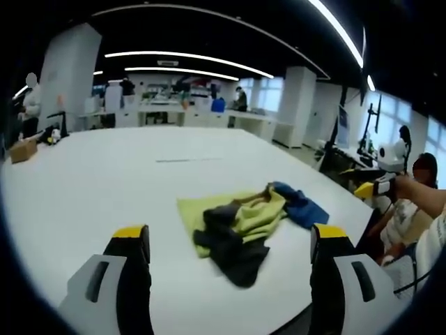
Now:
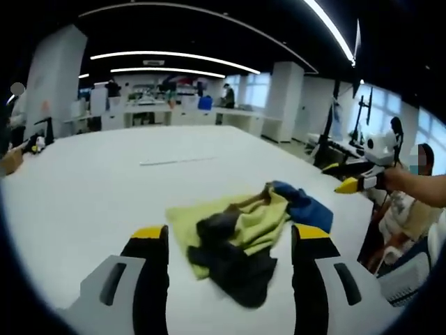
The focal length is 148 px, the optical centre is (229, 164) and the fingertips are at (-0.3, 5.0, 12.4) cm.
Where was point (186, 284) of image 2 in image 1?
[189, 261]
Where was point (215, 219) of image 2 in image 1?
[219, 209]
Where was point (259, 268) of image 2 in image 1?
[252, 253]
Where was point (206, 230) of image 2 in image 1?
[211, 217]
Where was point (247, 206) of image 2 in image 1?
[248, 202]
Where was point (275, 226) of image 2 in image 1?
[271, 220]
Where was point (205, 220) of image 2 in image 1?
[211, 209]
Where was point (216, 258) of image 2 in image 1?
[217, 241]
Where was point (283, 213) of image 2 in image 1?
[280, 210]
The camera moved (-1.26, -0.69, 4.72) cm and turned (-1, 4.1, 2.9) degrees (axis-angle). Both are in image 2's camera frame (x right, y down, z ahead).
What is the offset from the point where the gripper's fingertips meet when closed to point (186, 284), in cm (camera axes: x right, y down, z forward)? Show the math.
Match in image 1: (189, 261)
Lens distortion: too large to triangulate
Depth by eye ≈ 15.1 cm
Right of the camera ≈ -6.1 cm
Down from the camera ≈ 16.9 cm
From the fingertips = (right, down, depth) − fingertips = (-6.1, 16.9, 15.1) − (-0.3, 5.0, 12.4) = (-5.8, 11.9, 2.7) cm
Would the fingertips close on that exact spot? no
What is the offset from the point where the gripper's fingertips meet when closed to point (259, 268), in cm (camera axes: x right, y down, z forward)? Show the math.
Match in image 1: (252, 253)
Lens distortion: too large to triangulate
Depth by eye ≈ 17.1 cm
Right of the camera ≈ 4.3 cm
Down from the camera ≈ 14.8 cm
From the fingertips = (right, down, depth) − fingertips = (4.3, 14.8, 17.1) − (-0.3, 5.0, 12.4) = (4.6, 9.8, 4.7) cm
Would the fingertips close on that exact spot? no
